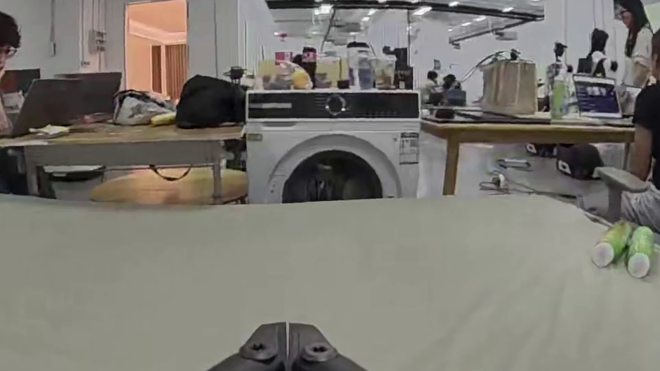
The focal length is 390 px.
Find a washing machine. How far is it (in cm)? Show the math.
Pixel: (337, 144)
Endpoints: (246, 146), (418, 145)
Size in the image = sqrt((418 - 246)^2 + (146 - 145)^2) = 172 px
Physical size: about 57.7 cm
Depth = focal length * physical size / size in the image = 390 * 57.7 / 172 = 130.8 cm
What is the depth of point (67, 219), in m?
0.833
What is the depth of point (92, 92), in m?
1.423
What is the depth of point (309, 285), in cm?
54.6
